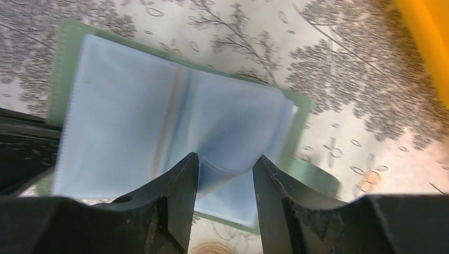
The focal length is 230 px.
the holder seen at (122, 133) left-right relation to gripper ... left
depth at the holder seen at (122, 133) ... 15.1cm
